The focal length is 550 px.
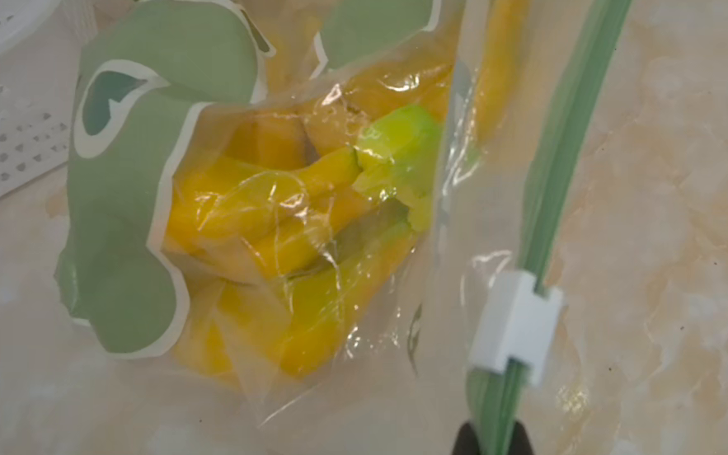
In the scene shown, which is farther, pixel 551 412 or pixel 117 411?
pixel 117 411

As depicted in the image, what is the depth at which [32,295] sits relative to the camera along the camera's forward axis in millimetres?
357

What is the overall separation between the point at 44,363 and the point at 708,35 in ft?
1.291

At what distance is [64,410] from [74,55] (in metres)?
0.167

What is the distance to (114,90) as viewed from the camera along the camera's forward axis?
8.59 inches

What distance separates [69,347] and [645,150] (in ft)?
1.013

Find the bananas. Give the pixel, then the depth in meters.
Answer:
(260, 208), 0.204 meters

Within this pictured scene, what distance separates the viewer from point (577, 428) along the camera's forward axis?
228 mm

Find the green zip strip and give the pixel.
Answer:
(602,29)

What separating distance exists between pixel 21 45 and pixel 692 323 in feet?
1.094

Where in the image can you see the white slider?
(514,323)

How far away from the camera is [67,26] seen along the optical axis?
0.317m

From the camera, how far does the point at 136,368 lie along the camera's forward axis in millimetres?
314

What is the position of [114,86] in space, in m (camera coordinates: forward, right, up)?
(0.219, -0.085, 0.049)

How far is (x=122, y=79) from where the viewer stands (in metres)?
0.221

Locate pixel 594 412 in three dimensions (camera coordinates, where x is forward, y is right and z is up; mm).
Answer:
(228, 97, -72)

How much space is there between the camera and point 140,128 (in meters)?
0.207

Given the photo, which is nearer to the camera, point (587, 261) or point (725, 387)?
point (725, 387)

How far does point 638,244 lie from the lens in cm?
24.8

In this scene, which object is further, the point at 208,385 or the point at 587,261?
the point at 208,385
